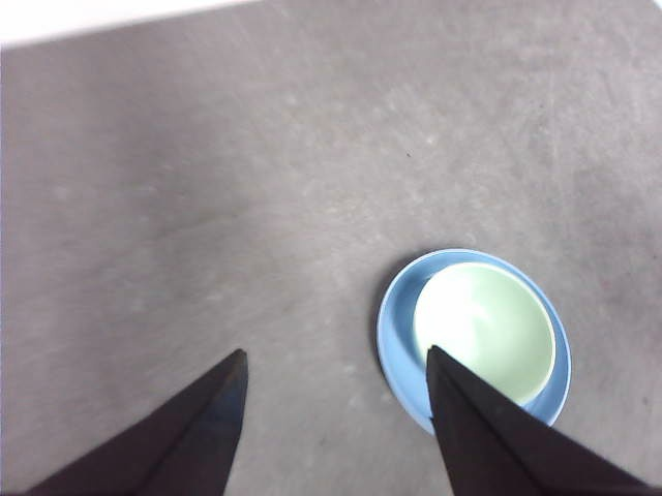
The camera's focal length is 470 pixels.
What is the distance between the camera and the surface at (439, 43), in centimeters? 66.4 cm
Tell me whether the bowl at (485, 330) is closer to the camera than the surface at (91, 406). nope
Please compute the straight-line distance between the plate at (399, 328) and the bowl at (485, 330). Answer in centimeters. 9.4 cm
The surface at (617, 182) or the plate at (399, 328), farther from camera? the surface at (617, 182)
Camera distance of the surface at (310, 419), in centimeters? 42.7 cm
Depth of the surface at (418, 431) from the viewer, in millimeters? 442 mm
